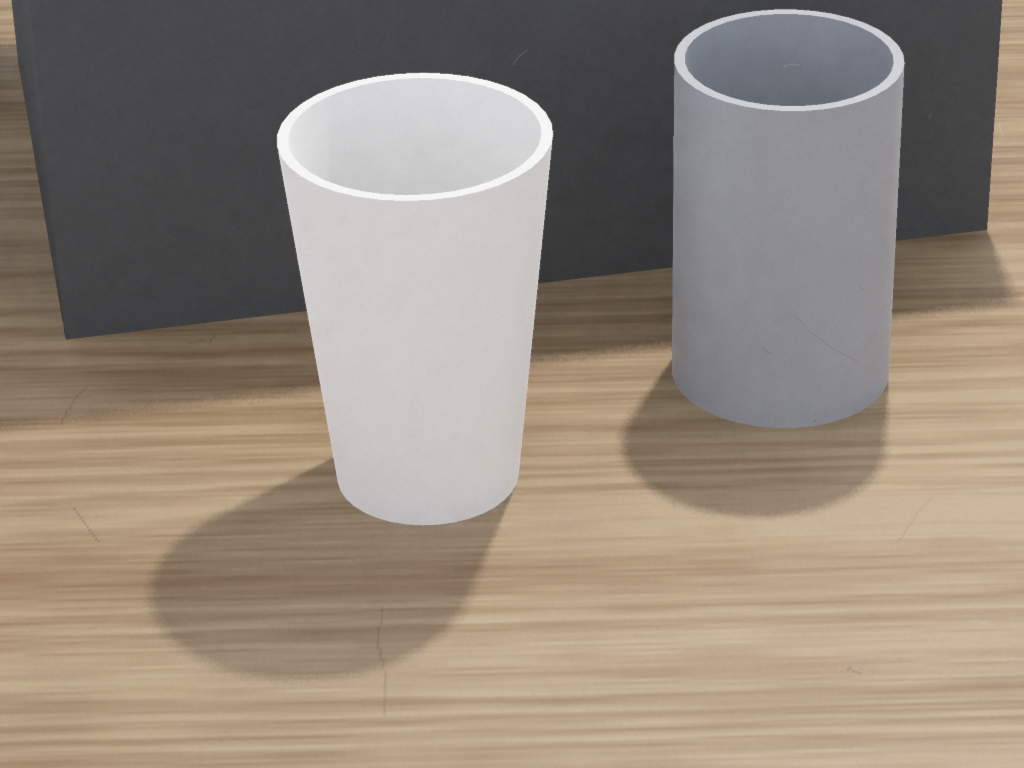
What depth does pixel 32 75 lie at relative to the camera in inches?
39.96

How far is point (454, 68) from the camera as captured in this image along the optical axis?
0.990m

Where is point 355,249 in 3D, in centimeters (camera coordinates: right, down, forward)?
(-4.2, -3.6, 86.7)

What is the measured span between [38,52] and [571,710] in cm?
26.5

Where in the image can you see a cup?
(420,283)

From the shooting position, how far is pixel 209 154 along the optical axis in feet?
3.242

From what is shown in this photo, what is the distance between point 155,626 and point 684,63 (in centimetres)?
22.1

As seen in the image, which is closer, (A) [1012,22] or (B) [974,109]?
(B) [974,109]

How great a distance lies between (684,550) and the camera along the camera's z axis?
2.977 ft

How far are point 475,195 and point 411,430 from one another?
7.8 centimetres

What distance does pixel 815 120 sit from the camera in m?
0.907

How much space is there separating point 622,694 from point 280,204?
0.743 ft

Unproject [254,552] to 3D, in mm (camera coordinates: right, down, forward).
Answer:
(-72, 47, 911)

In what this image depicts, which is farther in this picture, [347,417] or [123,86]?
[123,86]

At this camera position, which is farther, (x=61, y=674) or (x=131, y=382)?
(x=131, y=382)

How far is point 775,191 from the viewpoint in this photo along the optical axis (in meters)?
0.919

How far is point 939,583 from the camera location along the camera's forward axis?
89.2 centimetres

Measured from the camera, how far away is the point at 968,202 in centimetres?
105.2
